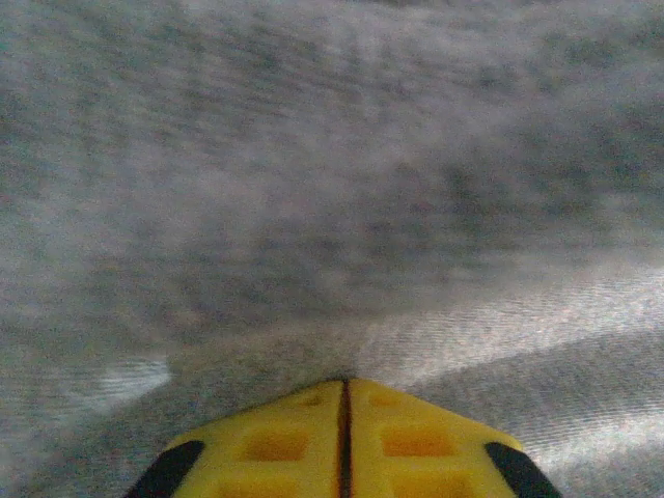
### Along the viewing direction, how far away is the point at (365, 113), in millimeters? A rough figure will do. Answer in JSON.
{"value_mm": 74}

### Can you tell how far the point at (377, 465) is from the camera, in millimeters? A rough figure will do. Answer in JSON.
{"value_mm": 57}

### Estimate the camera's range to the point at (177, 405). In millimeters, please. A rough figure will do. Answer in JSON.
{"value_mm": 81}

